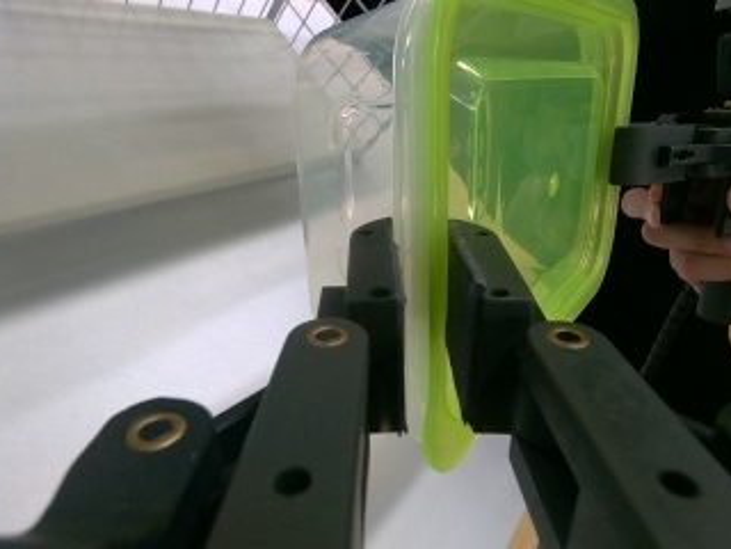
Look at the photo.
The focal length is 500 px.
depth from camera for the container @ (496, 161)
A. 9.9 centimeters B. 18.1 centimeters C. 5.5 centimeters D. 3.0 centimeters
B

please estimate depth for the point at (542, 428)
A. 4.7 centimeters B. 11.6 centimeters C. 18.3 centimeters D. 7.4 centimeters
D

distance camera the point at (300, 428)
A. 3.0 centimeters B. 1.6 centimeters C. 0.8 centimeters D. 5.8 centimeters
D

Which is further into the scene, the point at (403, 174) or the point at (19, 456)?
A. the point at (403, 174) B. the point at (19, 456)
B

Depth ordering question: the point at (684, 177) in front of the point at (480, 179) relative to the camera?
A. No B. Yes
A

